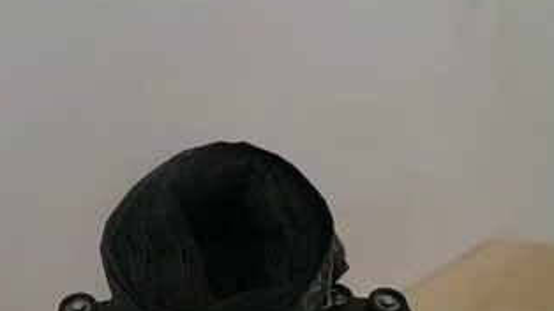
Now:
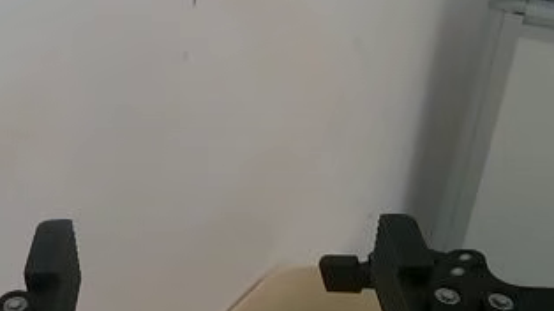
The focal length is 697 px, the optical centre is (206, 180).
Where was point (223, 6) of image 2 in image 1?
[482, 10]
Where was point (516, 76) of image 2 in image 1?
out of view
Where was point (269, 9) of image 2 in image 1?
[514, 17]
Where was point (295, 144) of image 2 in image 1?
[523, 135]
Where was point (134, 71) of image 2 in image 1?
[418, 49]
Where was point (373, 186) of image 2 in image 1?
out of view
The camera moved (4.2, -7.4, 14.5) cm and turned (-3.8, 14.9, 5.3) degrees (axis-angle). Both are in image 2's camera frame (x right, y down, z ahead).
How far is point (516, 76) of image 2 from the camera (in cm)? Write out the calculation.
In image 1: out of view, so can't triangulate
Depth ≈ 86.0 cm
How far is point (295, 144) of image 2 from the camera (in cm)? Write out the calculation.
In image 1: (523, 135)
Lens distortion: small
Without the rotation = (523, 135) rotated by (3.8, -14.9, -5.3) degrees = (318, 74)
Shift in y = 74 - 144 = -70 px
Pixels from centre = 74 - 180 = -106 px
Depth = (focal length × move down - pixels from centre × move ahead) / shift = (697 × (-7.4) - (-106) × 14.5) / (-70) = (-5157.8 - (-1537)) / (-70) = -3620.8 / (-70) = 51.7 cm
